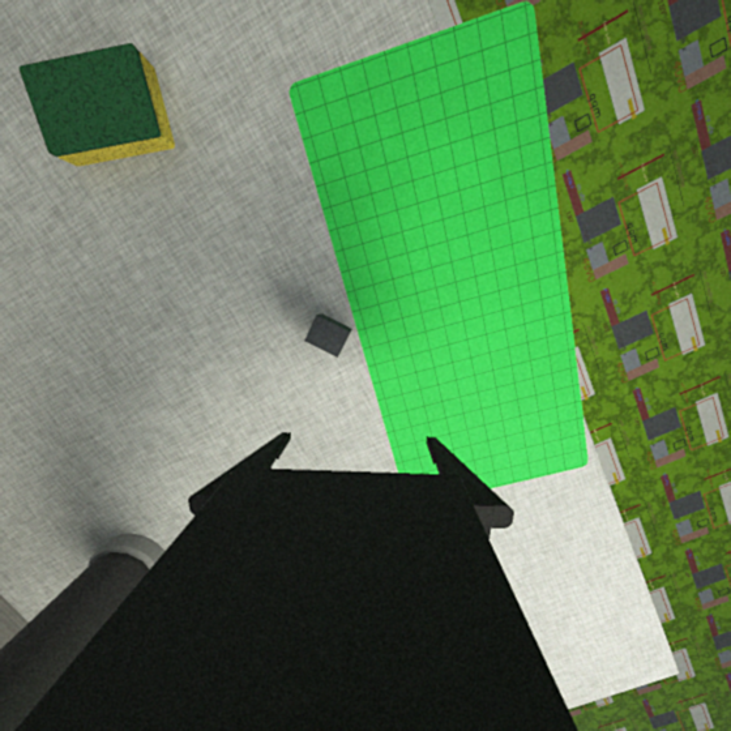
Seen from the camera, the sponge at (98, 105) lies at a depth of 228mm.
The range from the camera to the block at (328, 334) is 255mm.
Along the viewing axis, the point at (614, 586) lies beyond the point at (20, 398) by 49mm.
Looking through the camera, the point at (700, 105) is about 786mm away.
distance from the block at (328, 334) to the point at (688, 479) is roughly 1551mm
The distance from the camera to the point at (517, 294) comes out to 280mm.
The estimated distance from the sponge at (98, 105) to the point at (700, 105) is 1397mm.
